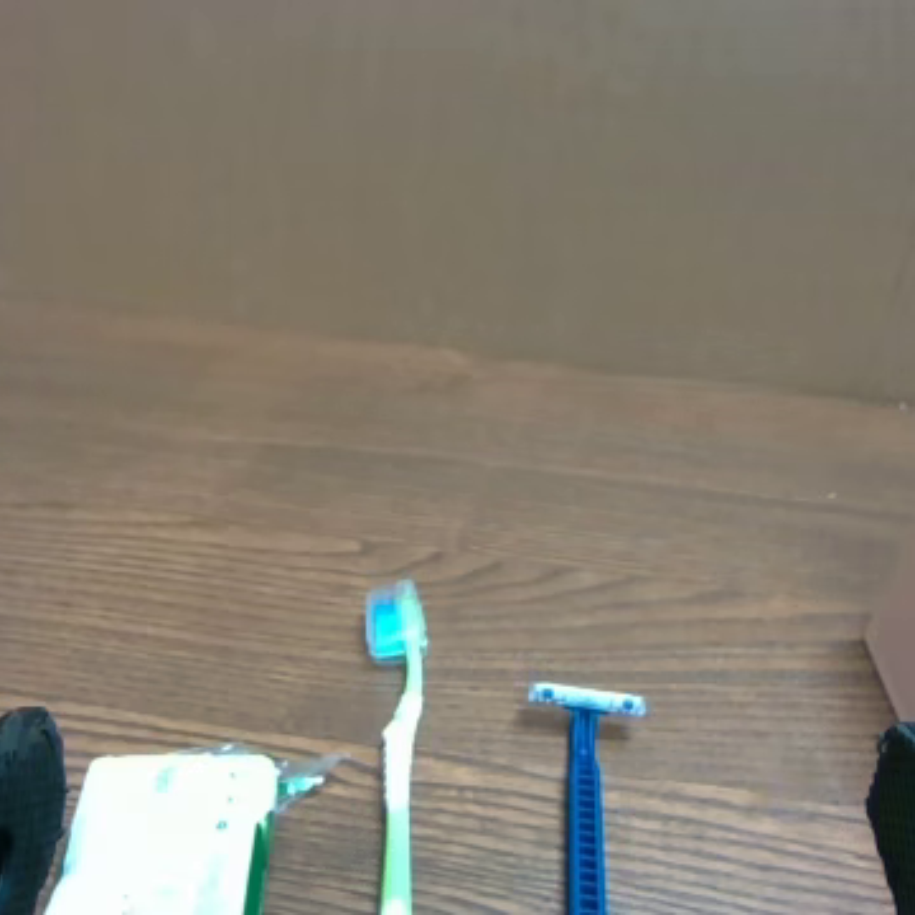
Switching this landscape shot to portrait by rotating it 90 degrees to the left, is the blue razor at (593,702) above or below the green toothbrush at (397,626)? Answer in JSON.
Answer:
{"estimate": "above"}
In a mirrored copy of this image, which would be further right, the blue razor at (593,702) or the green toothbrush at (397,626)? Answer in JSON.
Answer:
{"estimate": "the green toothbrush"}
